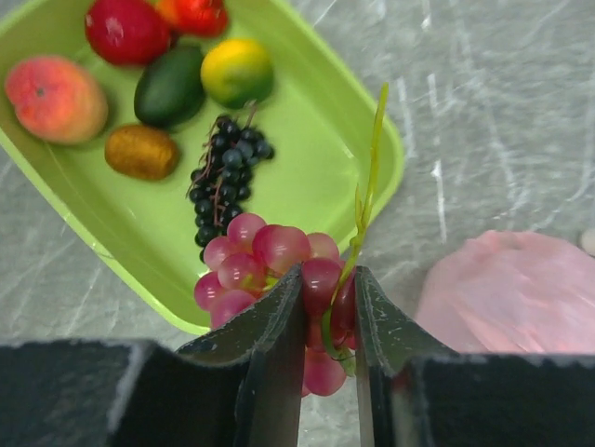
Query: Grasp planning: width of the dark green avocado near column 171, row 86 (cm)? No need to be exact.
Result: My estimate is 6 centimetres.
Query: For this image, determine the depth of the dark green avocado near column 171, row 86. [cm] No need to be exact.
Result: It's roughly 39 centimetres from the lens.
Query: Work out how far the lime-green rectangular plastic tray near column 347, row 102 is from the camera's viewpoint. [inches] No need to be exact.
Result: That's 17 inches.
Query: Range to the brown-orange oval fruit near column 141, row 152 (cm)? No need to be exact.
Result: The camera is 39 centimetres from the brown-orange oval fruit near column 141, row 152.
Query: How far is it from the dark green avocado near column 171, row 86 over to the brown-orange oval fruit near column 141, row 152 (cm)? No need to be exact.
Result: I get 7 centimetres.
